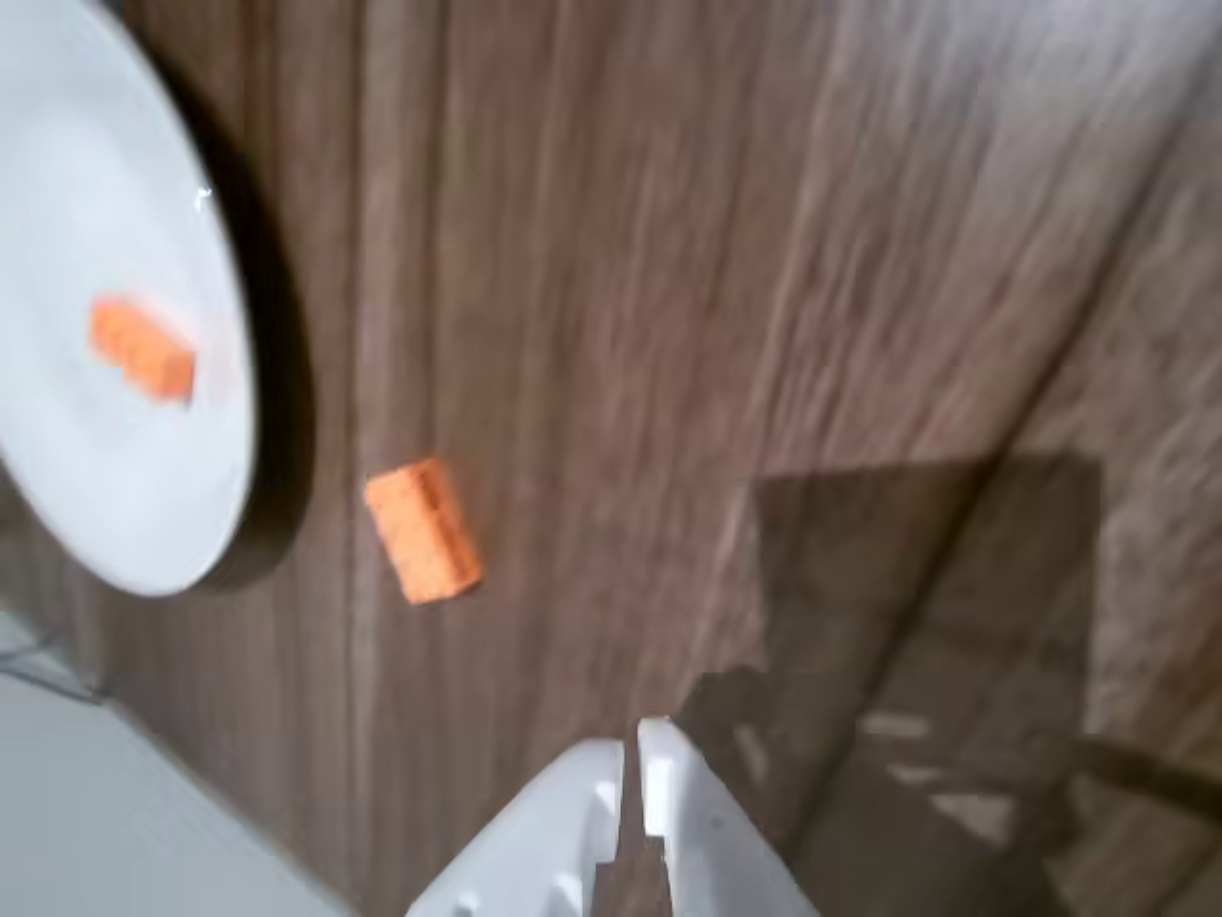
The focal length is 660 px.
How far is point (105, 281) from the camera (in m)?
0.227
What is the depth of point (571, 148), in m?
0.126
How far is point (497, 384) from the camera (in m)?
0.153
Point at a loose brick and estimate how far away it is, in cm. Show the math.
Pixel: (421, 532)
Edges: (400, 467), (448, 598)
Size in the image = √((448 - 400)² + (598 - 467)²) = 140 px
Physical size ≈ 3.5 cm
Distance from the camera = focal length × physical size / size in the image = 660 × 3.5 / 140 = 16.5 cm
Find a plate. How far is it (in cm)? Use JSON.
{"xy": [107, 486], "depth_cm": 25.6}
